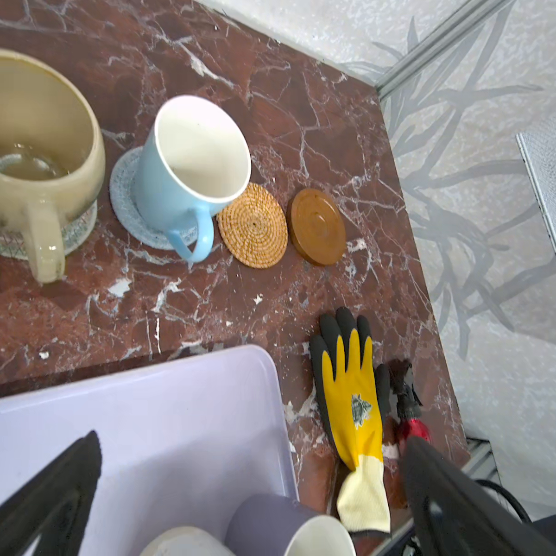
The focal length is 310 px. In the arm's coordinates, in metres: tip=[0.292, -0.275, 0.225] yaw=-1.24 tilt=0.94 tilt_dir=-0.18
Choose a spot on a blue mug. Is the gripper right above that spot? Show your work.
Blue mug: pixel (200, 165)
Where the gripper would land: (105, 412)
Offset right in the image ~ 0.049 m
Offset up in the image ~ 0.214 m
Image right, in the arm's axes = (cos(yaw), sin(yaw)) = (cos(-1.24), sin(-1.24)) = (0.325, -0.946)
Image up, in the arm's axes = (-sin(yaw), cos(yaw)) = (0.946, 0.325)
Move = offset right * image right + offset up * image up = 0.049 * (0.325, -0.946) + 0.214 * (0.946, 0.325) = (0.218, 0.023) m
Target = tip + move = (0.292, -0.275) + (0.218, 0.023) = (0.510, -0.252) m
Length of the move = sqrt(0.218**2 + 0.023**2) = 0.219 m
Lined up (within 0.02 m)? 0.219 >= 0.02, so no
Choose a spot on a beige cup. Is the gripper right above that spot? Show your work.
Beige cup: pixel (8, 122)
Where the gripper would land: (105, 412)
Offset right in the image ~ -0.101 m
Offset up in the image ~ 0.195 m
Image right, in the arm's axes = (cos(yaw), sin(yaw)) = (cos(-1.24), sin(-1.24)) = (0.325, -0.946)
Image up, in the arm's axes = (-sin(yaw), cos(yaw)) = (0.946, 0.325)
Move = offset right * image right + offset up * image up = -0.101 * (0.325, -0.946) + 0.195 * (0.946, 0.325) = (0.152, 0.159) m
Target = tip + move = (0.292, -0.275) + (0.152, 0.159) = (0.444, -0.116) m
Length of the move = sqrt(0.152**2 + 0.159**2) = 0.220 m
Lined up (within 0.02 m)? 0.220 >= 0.02, so no
